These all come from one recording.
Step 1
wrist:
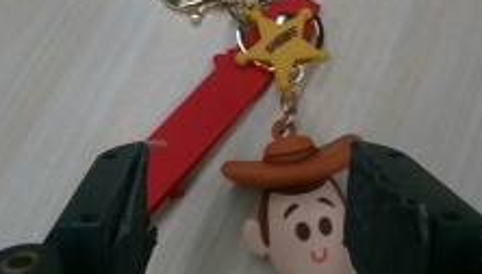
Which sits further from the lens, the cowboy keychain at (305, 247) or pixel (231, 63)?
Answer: pixel (231, 63)
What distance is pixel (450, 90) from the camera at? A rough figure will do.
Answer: 6 in
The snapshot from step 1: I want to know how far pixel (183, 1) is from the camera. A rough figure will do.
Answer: 7 in
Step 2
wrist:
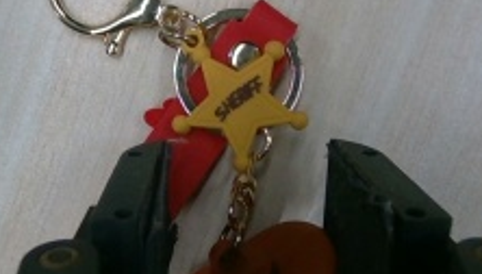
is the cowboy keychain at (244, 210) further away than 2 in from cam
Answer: yes
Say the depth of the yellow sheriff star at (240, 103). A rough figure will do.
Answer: 4 in
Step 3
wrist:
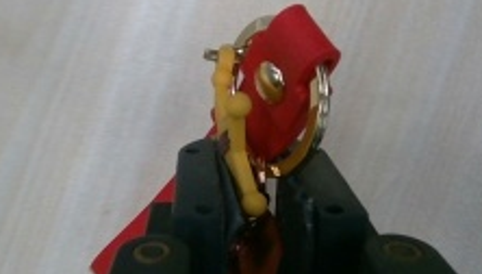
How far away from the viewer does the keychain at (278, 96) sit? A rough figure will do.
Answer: 4 in
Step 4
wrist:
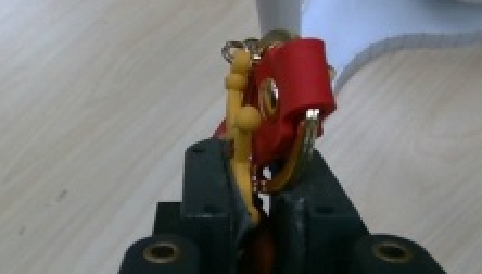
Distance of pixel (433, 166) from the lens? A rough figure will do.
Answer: 11 in
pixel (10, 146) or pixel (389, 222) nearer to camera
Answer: pixel (389, 222)
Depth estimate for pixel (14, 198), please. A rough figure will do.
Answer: 12 in
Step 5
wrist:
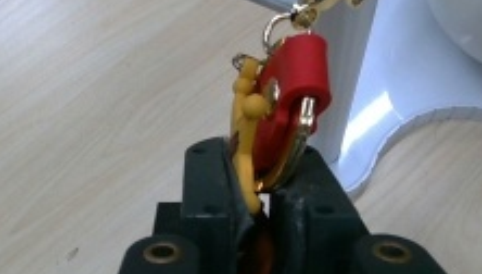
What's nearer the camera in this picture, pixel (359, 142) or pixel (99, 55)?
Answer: pixel (359, 142)
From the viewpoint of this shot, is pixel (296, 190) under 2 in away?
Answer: no
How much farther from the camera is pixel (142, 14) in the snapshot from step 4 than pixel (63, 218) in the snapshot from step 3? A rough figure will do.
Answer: 7 in
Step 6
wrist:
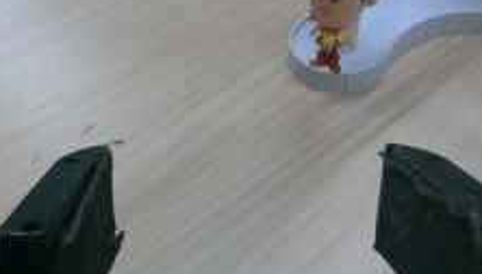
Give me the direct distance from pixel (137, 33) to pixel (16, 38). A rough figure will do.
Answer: 4 in
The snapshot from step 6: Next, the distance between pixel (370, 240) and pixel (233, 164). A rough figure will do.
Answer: 3 in
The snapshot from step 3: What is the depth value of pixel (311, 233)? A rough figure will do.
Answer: 3 in
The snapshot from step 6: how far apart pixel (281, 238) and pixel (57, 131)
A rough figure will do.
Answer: 6 in
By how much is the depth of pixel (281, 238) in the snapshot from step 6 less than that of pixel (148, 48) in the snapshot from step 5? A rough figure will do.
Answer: 4 in
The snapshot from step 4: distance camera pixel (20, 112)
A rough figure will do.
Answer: 12 in
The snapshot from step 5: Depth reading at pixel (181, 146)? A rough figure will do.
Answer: 11 in
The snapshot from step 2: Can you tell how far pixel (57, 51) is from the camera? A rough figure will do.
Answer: 4 in
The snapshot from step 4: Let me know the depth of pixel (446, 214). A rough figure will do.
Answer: 10 in
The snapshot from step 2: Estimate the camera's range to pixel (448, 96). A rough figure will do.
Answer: 5 in
